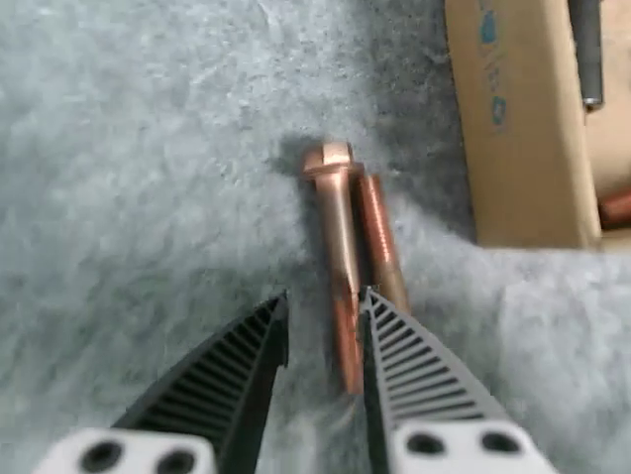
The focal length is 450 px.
Does the spot at x=465, y=182 sit beyond the 10 centimetres mark from the camera?
A: No
B: Yes
=> B
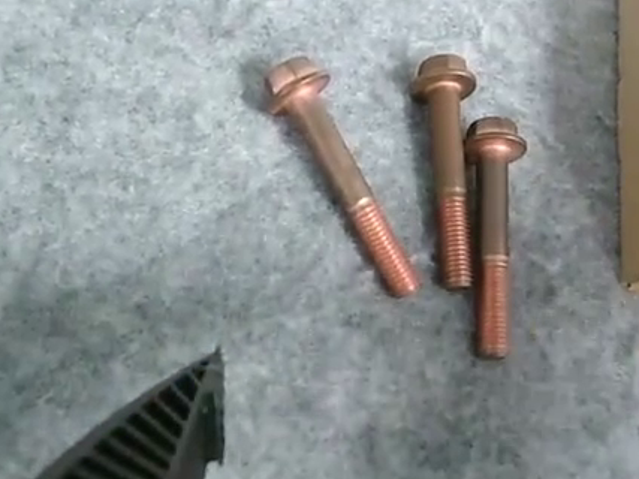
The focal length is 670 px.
Does the spot at x=485, y=472 sit beyond the 9.1 centimetres mark from the camera?
A: Yes
B: No
=> A
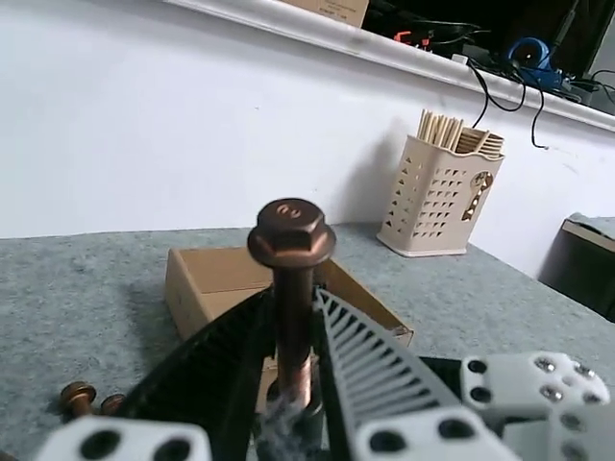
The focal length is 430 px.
Does the spot at x=144, y=249 sit beyond the 70 centimetres mark from the camera?
A: No
B: Yes
=> A
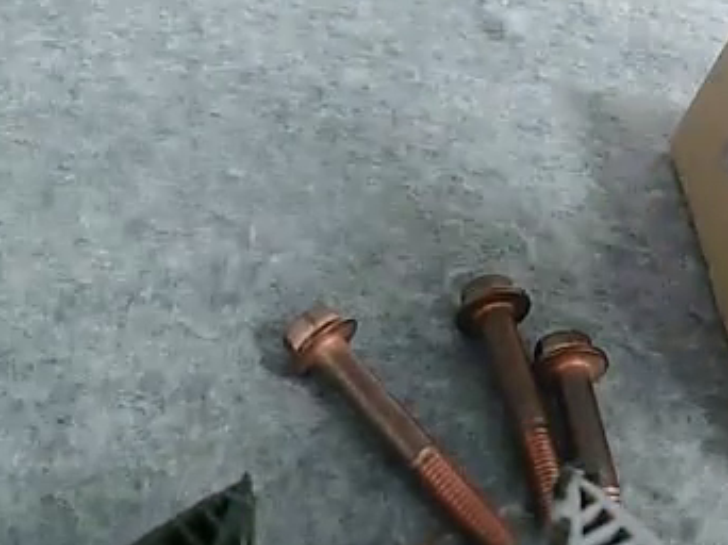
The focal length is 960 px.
Does the spot at x=631, y=456 sit beyond the 12 centimetres mark from the camera?
A: No
B: Yes
=> B
